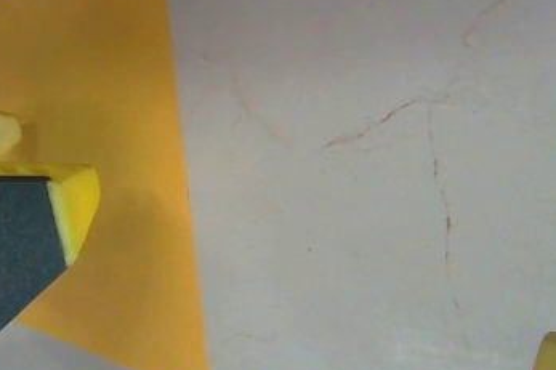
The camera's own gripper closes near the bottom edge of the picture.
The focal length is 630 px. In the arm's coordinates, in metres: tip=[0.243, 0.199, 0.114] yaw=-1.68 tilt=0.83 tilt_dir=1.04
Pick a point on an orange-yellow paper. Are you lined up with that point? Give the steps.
Orange-yellow paper: pixel (68, 47)
Spot straight below the gripper: (498, 220)
Gap right in the image ≈ -0.205 m
Gap up in the image ≈ 0.042 m
Image right, in the arm's axes = (cos(yaw), sin(yaw)) = (cos(-1.68), sin(-1.68)) = (-0.109, -0.994)
Image up, in the arm's axes = (-sin(yaw), cos(yaw)) = (0.994, -0.109)
Move = gap right · image right + gap up · image up = -0.205 · (-0.109, -0.994) + 0.042 · (0.994, -0.109) = (0.064, 0.199) m
New position = tip + move = (0.243, 0.199) + (0.064, 0.199) = (0.307, 0.398) m
Length of the move = √(0.064² + 0.199²) = 0.209 m
Lined up (within 0.02 m)? 0.209 ≥ 0.02, so no
